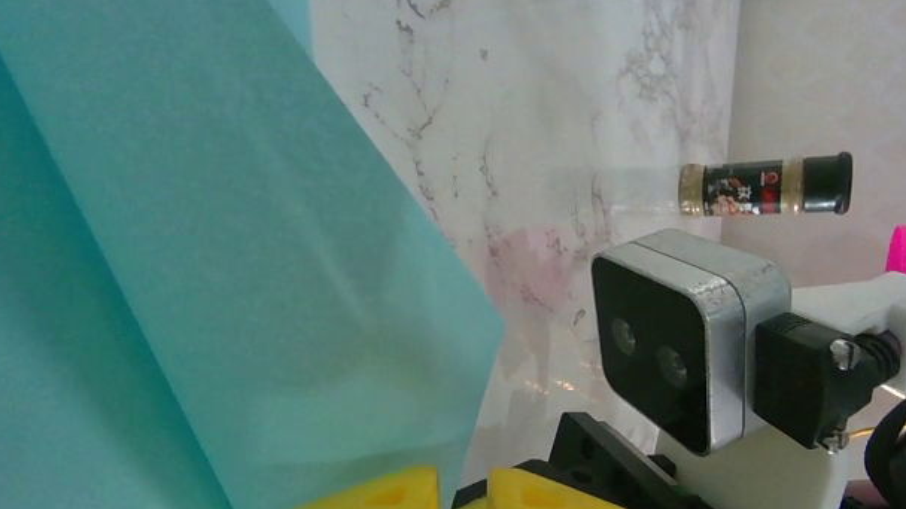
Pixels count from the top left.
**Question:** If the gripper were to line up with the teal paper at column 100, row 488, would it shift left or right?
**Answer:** left

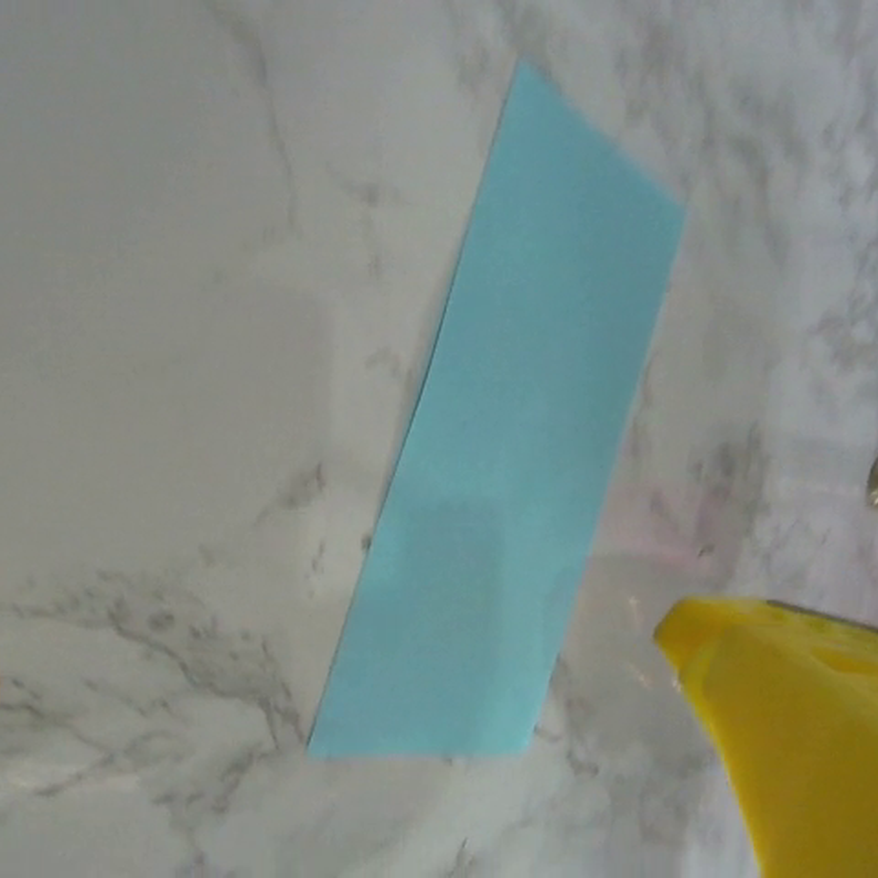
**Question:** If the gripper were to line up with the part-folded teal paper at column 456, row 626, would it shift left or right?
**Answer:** right

